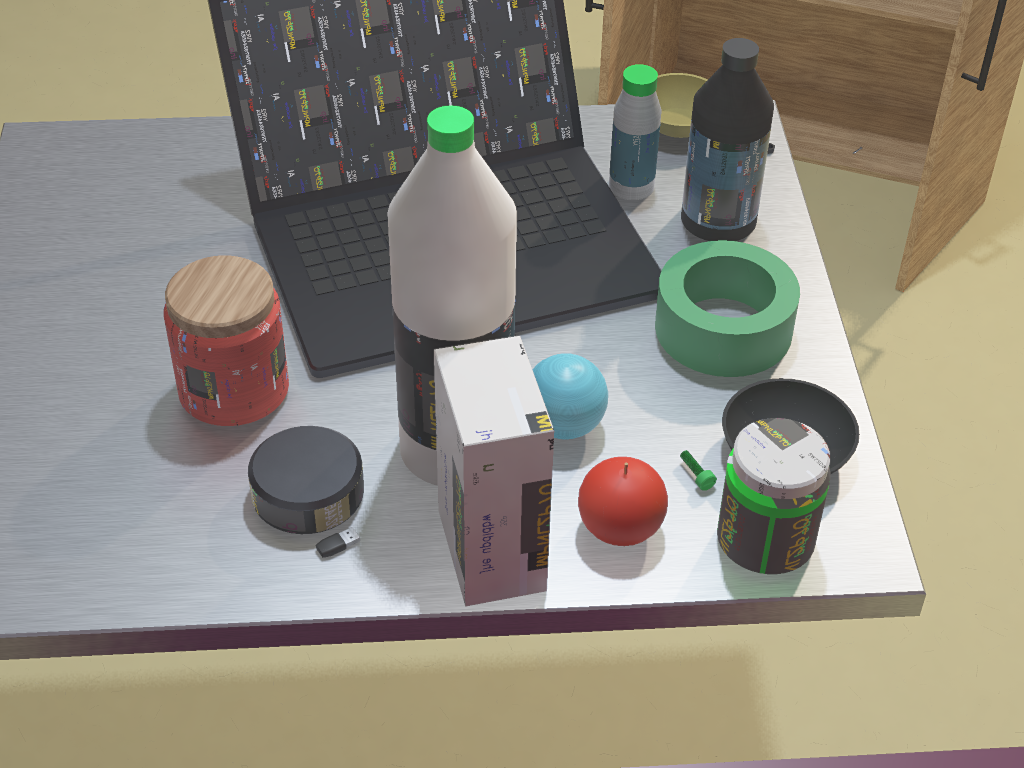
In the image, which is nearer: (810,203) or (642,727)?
(642,727)

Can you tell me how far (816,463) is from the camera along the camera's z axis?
3.772 ft

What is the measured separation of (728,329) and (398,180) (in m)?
0.360

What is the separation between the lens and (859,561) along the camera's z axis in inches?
47.84

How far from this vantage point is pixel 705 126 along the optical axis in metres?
1.393

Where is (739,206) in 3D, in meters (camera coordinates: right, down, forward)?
(0.198, -0.155, 1.442)

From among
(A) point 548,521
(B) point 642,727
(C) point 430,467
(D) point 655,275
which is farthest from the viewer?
(B) point 642,727

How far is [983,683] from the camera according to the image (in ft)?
6.877

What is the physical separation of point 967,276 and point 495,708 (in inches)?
43.82

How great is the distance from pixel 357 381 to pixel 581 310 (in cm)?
19.9

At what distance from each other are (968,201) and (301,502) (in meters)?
1.780

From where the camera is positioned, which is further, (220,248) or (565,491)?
(220,248)

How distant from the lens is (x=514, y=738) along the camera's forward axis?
203.0 cm

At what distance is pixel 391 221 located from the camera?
3.662ft

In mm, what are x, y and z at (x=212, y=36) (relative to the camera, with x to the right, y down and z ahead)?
(-562, -652, 3103)

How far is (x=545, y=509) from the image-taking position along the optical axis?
1126 mm

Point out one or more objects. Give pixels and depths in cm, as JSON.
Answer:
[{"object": "bottle", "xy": [446, 271], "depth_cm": 110.6}, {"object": "box", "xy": [493, 469], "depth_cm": 108.4}]

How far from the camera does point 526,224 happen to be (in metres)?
1.463
